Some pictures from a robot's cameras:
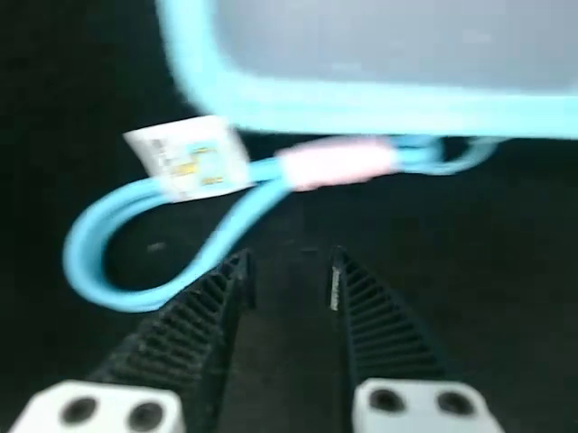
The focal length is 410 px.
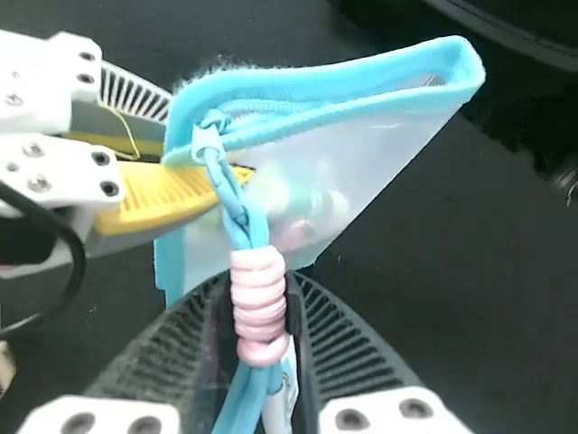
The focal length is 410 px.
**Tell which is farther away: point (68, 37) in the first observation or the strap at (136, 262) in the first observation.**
The strap at (136, 262) in the first observation.

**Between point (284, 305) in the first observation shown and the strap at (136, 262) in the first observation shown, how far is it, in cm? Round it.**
6 cm.

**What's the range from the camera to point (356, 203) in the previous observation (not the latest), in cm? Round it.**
14 cm.

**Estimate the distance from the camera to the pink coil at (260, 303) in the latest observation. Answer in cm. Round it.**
12 cm.

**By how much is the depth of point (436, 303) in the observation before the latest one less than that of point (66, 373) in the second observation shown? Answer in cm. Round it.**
11 cm.

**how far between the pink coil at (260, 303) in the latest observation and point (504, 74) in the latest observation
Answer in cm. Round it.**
53 cm.

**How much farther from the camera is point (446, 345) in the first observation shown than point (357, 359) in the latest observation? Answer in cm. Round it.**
6 cm.

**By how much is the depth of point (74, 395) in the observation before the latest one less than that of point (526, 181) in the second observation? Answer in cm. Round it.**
36 cm.

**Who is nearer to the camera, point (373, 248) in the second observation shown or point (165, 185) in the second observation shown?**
Point (165, 185) in the second observation shown.

